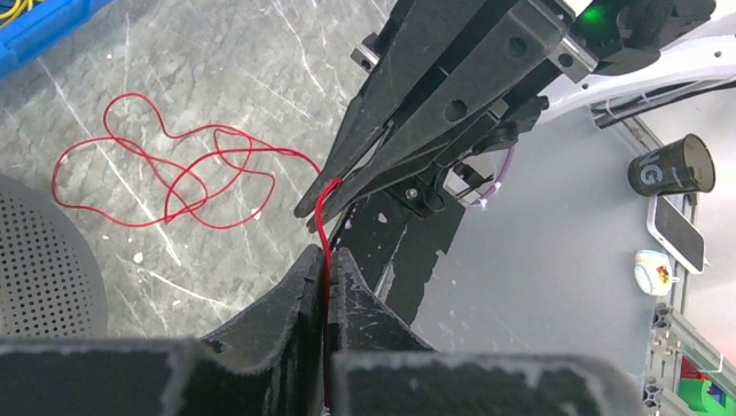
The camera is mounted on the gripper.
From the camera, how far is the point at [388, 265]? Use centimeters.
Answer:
50.8
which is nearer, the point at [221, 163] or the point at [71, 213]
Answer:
point at [71, 213]
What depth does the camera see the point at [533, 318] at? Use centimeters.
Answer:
60.8
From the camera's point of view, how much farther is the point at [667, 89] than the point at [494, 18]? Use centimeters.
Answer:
50.8
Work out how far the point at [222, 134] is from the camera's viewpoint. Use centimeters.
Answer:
44.6
